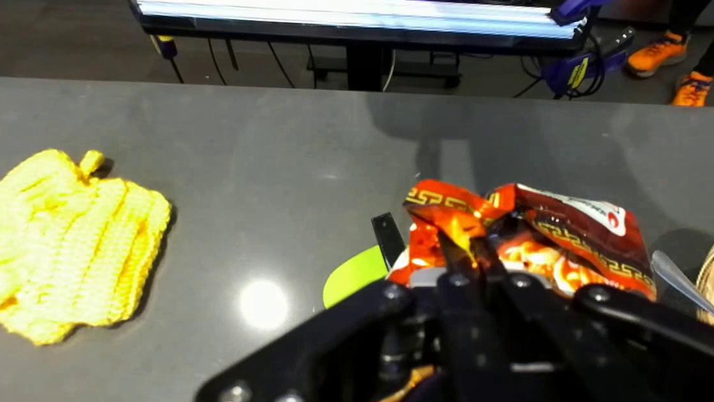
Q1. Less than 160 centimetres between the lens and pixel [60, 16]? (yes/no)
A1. No

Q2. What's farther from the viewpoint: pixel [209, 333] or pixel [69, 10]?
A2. Pixel [69, 10]

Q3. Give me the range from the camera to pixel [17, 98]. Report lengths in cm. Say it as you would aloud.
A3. Fifty-nine centimetres

